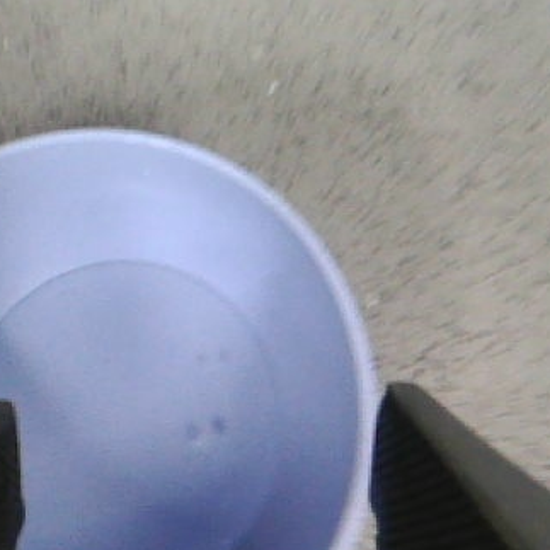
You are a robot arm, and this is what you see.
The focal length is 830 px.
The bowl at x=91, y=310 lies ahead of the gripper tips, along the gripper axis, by 15.7 cm.
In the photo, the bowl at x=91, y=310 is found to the left of the gripper.
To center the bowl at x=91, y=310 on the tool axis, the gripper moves 3.5 cm left and 5.5 cm down.
